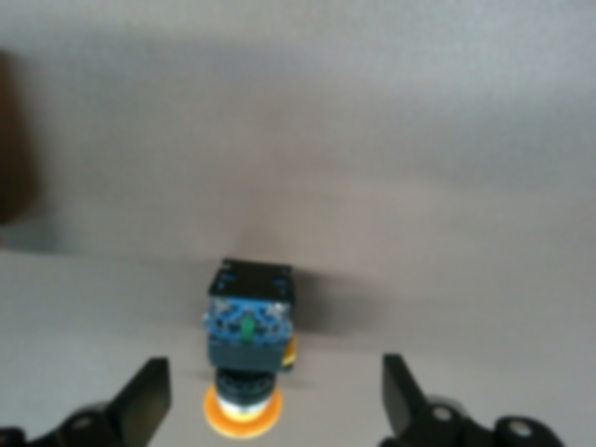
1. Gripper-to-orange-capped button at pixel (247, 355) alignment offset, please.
1.3cm left, then 0.8cm up
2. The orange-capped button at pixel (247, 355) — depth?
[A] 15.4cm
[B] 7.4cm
[A]
